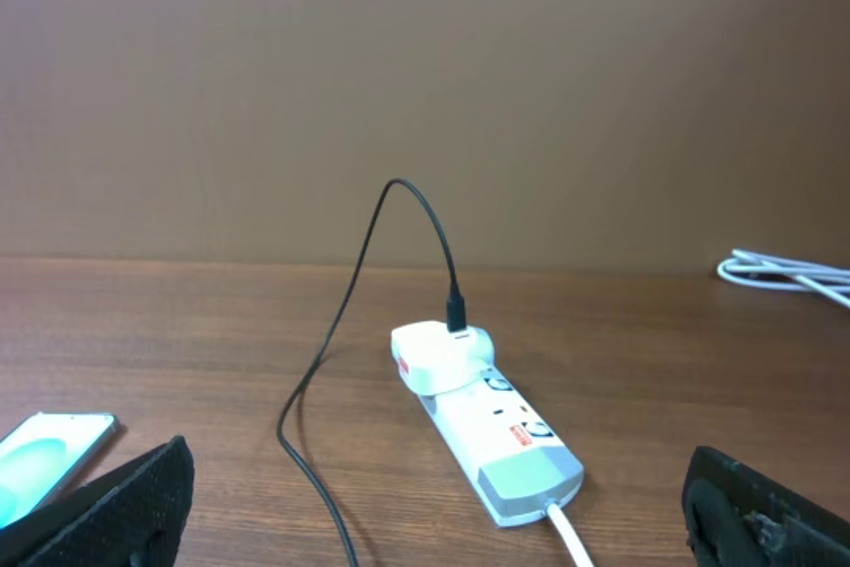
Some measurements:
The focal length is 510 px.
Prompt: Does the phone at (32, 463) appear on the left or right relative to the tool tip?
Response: left

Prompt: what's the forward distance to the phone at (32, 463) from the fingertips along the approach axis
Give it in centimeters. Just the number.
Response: 18.4

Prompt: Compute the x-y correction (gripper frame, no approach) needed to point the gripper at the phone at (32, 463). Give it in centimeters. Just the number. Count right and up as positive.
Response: [-27.3, -18.0]

